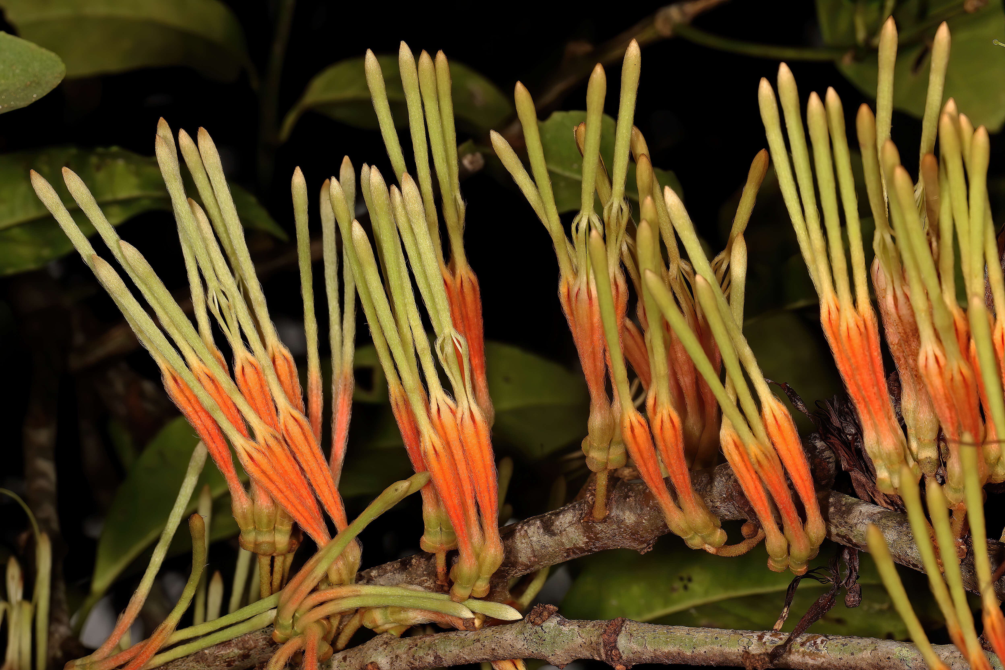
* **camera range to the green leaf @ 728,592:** 127 millimetres
